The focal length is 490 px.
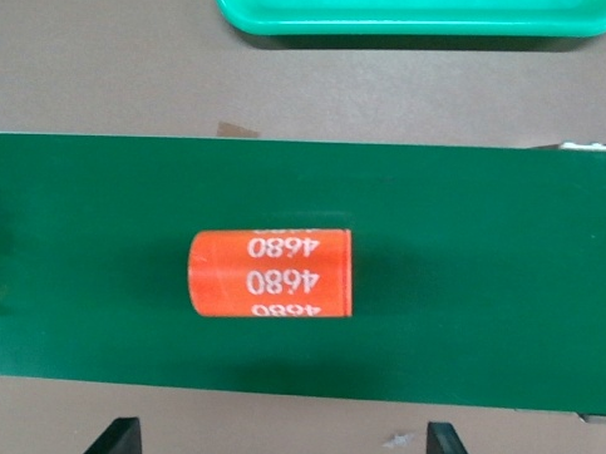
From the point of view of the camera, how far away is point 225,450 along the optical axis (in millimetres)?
375

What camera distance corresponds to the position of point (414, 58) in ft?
1.061

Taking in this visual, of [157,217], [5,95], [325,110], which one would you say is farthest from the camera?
[5,95]

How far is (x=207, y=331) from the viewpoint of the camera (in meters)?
0.285

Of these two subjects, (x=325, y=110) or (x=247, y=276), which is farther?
(x=325, y=110)

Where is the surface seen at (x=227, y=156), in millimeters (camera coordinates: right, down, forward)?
(-41, -39, 271)

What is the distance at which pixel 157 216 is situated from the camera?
279 millimetres

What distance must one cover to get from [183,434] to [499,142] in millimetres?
321

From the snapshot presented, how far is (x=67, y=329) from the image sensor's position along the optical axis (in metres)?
0.294

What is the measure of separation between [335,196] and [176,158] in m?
0.091

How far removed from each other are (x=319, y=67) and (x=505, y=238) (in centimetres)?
16.6

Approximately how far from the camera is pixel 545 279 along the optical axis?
263 millimetres

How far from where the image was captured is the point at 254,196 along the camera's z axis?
273mm

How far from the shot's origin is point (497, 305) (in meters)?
0.267

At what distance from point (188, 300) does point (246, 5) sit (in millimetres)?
188

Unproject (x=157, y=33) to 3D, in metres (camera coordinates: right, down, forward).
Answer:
(-0.098, -0.131, 0.340)

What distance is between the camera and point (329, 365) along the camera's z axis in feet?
0.920

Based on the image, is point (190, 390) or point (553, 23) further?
point (190, 390)

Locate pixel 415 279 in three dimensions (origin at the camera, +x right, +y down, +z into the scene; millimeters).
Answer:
(64, 29, 270)

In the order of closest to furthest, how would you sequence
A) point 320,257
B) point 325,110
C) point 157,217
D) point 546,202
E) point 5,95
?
point 320,257, point 546,202, point 157,217, point 325,110, point 5,95

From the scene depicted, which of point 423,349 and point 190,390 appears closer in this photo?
point 423,349

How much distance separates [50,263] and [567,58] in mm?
347

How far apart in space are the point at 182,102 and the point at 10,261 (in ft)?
0.489
